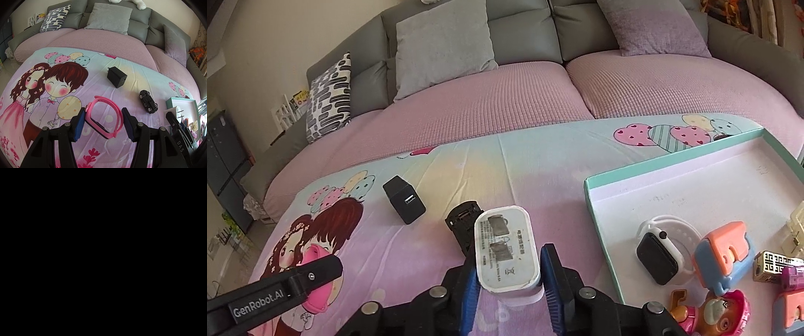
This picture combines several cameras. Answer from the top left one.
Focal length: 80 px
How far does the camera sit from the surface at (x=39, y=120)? Around 5.6 in
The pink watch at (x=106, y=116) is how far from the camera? Around 7.1 in
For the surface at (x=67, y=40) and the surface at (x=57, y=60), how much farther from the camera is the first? Around 5.9 in
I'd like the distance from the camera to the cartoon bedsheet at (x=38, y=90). Around 7.3 in
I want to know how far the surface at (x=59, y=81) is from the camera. Around 8.4 in
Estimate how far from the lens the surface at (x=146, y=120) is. Around 7.2 in
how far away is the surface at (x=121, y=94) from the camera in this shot Around 8.7 in
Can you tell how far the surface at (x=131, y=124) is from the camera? Around 3.0 in
